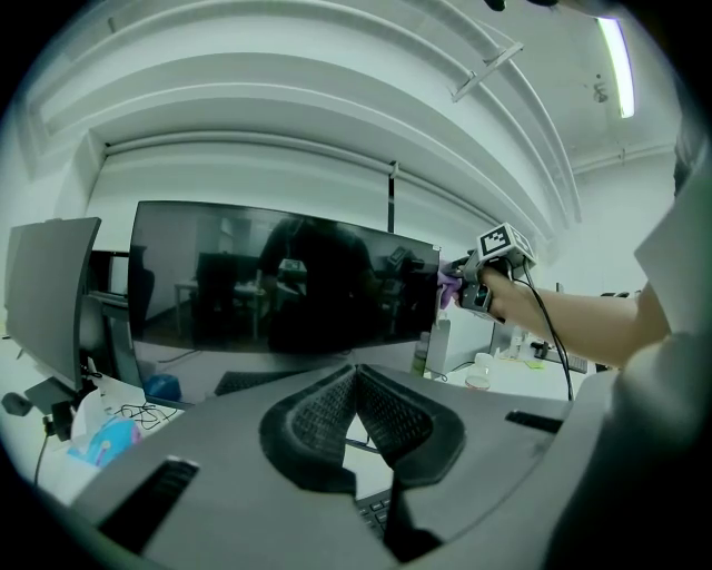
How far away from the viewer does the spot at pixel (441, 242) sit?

97.5 cm

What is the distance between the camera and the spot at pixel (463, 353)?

106.0 cm

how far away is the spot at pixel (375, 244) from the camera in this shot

31.7 cm

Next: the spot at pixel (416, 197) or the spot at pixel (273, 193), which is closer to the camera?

The spot at pixel (273, 193)

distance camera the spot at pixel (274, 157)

63.1 cm

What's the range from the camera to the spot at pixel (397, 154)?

74.2 cm

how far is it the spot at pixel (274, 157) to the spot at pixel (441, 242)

103.0 cm

